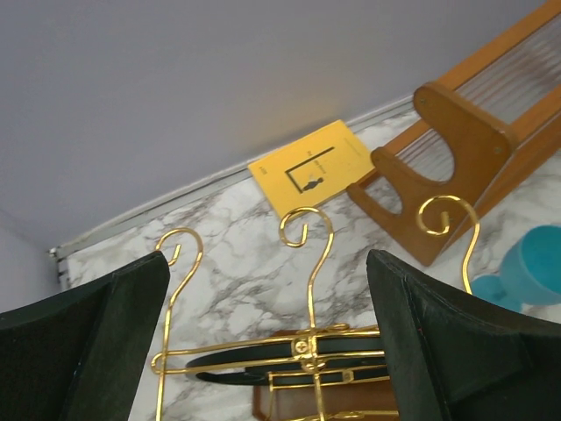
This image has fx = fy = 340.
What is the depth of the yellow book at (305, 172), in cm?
67.1
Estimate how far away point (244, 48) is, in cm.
50.8
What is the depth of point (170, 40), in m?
0.46
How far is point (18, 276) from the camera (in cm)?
56.2
